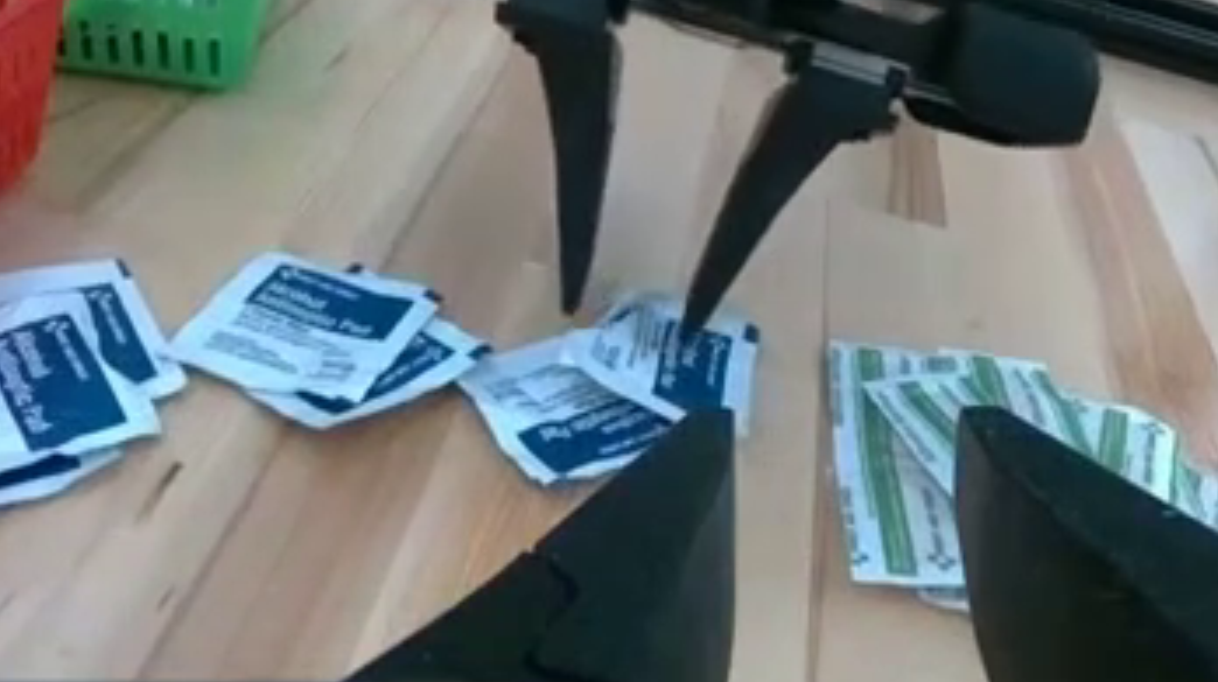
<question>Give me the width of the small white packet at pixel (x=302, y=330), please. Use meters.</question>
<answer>0.048 m or so.</answer>
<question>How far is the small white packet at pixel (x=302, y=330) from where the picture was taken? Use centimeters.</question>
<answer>27.4 cm from the camera.</answer>
